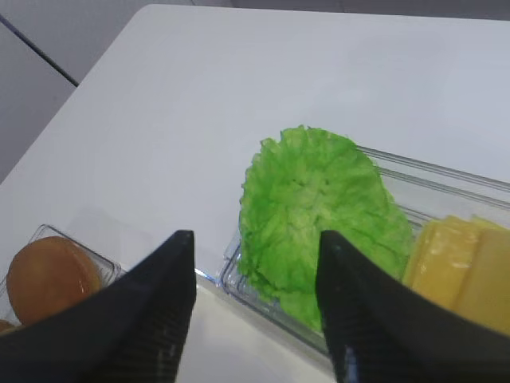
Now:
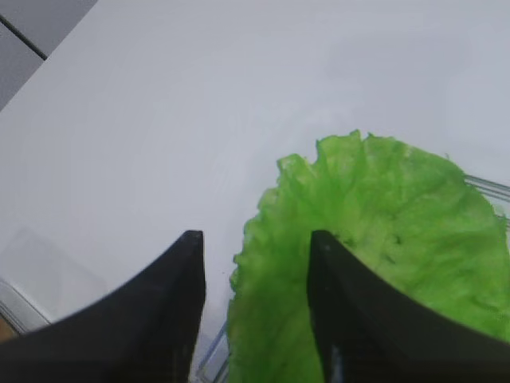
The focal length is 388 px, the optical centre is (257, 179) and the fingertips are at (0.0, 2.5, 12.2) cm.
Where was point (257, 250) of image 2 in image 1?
[252, 182]
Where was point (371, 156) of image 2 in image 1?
[310, 138]
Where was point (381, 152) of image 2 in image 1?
[315, 136]
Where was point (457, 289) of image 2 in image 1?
[359, 206]
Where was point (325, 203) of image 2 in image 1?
[286, 162]
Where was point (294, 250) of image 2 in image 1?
[270, 184]
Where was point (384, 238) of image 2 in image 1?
[319, 181]
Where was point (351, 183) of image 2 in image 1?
[300, 152]
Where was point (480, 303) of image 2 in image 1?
[371, 213]
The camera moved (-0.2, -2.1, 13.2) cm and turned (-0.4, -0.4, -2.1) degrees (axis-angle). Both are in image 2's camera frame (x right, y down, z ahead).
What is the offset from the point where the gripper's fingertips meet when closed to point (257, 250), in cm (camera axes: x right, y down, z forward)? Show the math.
Match in image 1: (252, 182)
Lens distortion: small
Corrected for the turn = (252, 182) rotated by (0.4, 0.4, 2.1) degrees = (255, 179)
Shift in y = 179 - 250 = -71 px
Pixels from centre = 179 - 179 = 0 px
Depth = (focal length · move down - pixels from centre · move ahead) / shift = (388 · (-2.1) - 0 · 13.2) / (-71) = (-814.8 - 0) / (-71) = -814.8 / (-71) = 11.5 cm
Right of the camera = (x - centre x) · depth / focal length = (257 - 257) · 11.5 / 388 = 0.0 cm
Down from the camera = (y - centre y) · depth / focal length = (250 - 179) · 11.5 / 388 = 2.1 cm
From the fingertips = (right, down, depth) - fingertips = (0.0, 2.1, 11.5) - (0.0, 2.5, 12.2) = (0.0, -0.4, -0.7) cm
Is that point where the fingertips would close? yes
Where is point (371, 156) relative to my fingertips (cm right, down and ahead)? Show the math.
Match in image 1: (310, 138)
Lens distortion: small
Corrected for the turn = (310, 138) rotated by (0.4, 0.4, 2.1) degrees = (314, 137)
Shift in x = 314 - 371 = -57 px
Pixels from centre = 314 - 257 = 57 px
Depth = (focal length · move right - pixels from centre · move ahead) / shift = (388 · (-0.2) - 57 · 13.2) / (-57) = (-77.6 - 752.4) / (-57) = -830 / (-57) = 14.6 cm
Right of the camera = (x - centre x) · depth / focal length = (371 - 257) · 14.6 / 388 = 4.3 cm
Down from the camera = (y - centre y) · depth / focal length = (156 - 179) · 14.6 / 388 = -0.9 cm
From the fingertips = (right, down, depth) - fingertips = (4.3, -0.9, 14.6) - (0.0, 2.5, 12.2) = (4.3, -3.4, 2.4) cm
Is that point where the fingertips would close? no
